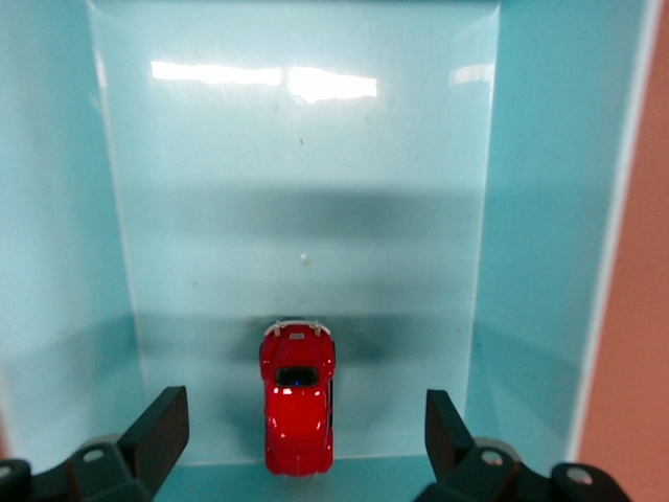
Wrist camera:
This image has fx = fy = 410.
The Euclidean distance from the gripper fingertips to the toy at <296, 347> is 6.9 cm.
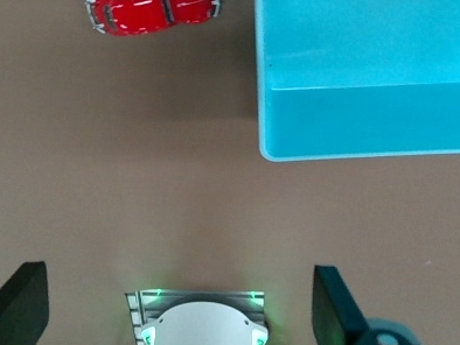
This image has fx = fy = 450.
The Euclidean distance from the gripper fingertips to the toy at <147, 5> is 26.6 cm.
